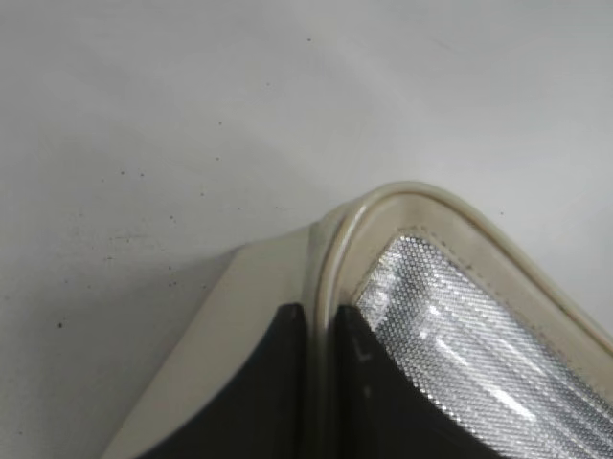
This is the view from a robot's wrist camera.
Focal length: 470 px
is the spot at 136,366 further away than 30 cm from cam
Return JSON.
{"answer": false}
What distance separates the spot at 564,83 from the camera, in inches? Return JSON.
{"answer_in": 12.3}
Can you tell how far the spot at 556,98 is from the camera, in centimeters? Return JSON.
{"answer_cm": 30.8}
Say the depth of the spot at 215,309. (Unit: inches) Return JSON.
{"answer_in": 8.3}
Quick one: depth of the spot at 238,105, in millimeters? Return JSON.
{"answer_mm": 238}
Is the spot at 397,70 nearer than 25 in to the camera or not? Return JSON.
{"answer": true}
